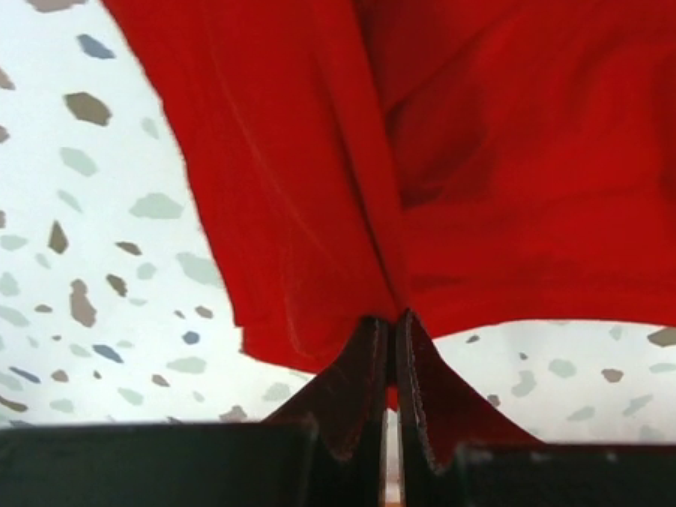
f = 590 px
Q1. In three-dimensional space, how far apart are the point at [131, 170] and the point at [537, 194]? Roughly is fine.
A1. 15 centimeters

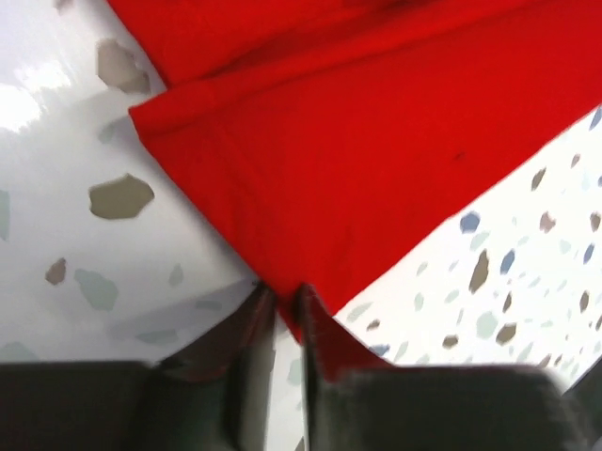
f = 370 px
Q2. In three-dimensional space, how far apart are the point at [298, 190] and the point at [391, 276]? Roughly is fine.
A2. 7 centimeters

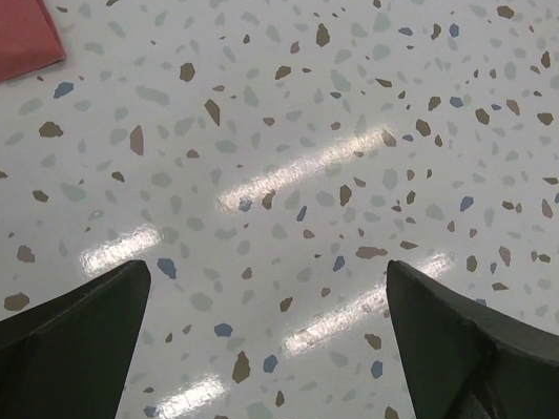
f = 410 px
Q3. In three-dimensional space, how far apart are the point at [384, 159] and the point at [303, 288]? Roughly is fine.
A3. 15 centimeters

